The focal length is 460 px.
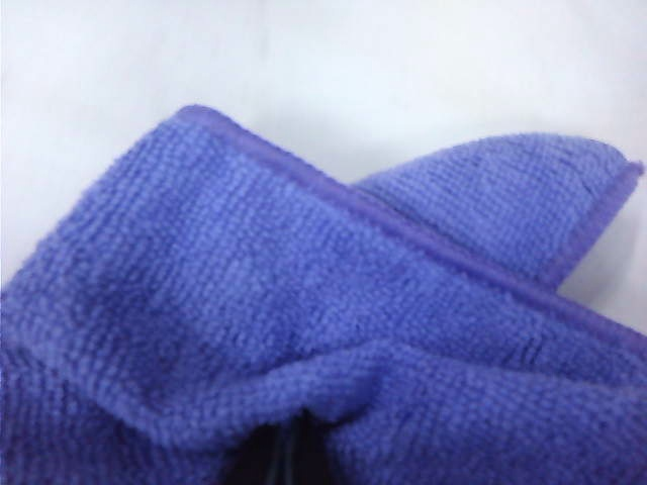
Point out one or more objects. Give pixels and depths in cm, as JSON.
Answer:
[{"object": "rag", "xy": [303, 302], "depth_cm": 10.5}]

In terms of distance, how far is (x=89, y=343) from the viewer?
0.302ft

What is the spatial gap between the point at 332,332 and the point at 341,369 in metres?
0.011

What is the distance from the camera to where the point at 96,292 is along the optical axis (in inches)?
3.73

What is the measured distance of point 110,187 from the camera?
97 millimetres

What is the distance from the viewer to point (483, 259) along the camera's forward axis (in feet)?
0.369

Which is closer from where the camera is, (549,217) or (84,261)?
(84,261)

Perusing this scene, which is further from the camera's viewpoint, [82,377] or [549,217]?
[549,217]

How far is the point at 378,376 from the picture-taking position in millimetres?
97

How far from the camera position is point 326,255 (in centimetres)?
10.6

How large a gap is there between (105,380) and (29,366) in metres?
0.014

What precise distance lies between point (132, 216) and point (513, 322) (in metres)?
0.088

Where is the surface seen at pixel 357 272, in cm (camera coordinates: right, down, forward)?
(0.7, 0.7, 10.6)

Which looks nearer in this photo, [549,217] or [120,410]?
[120,410]

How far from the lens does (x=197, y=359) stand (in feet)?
0.322

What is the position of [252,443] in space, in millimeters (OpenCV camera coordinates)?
(-14, 38, 86)

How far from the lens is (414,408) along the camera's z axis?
0.091 meters
